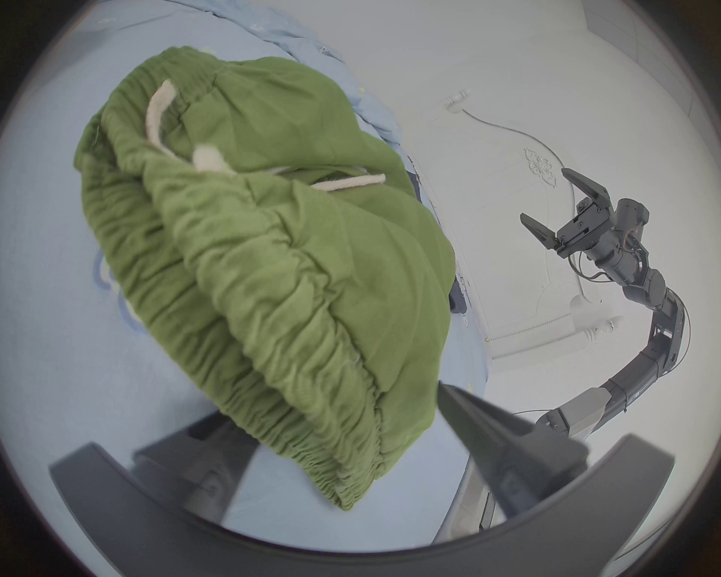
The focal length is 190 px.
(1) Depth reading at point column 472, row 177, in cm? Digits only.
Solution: 75.7
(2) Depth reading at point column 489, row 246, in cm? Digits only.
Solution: 70.6
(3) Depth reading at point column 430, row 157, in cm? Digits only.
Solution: 89.7
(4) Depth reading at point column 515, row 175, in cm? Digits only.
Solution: 63.2
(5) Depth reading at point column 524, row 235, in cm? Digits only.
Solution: 61.8
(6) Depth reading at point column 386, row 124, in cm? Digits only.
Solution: 57.0
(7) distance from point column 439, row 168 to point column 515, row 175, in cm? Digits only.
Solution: 37.6
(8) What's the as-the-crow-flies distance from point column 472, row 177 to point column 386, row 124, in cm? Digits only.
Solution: 47.1
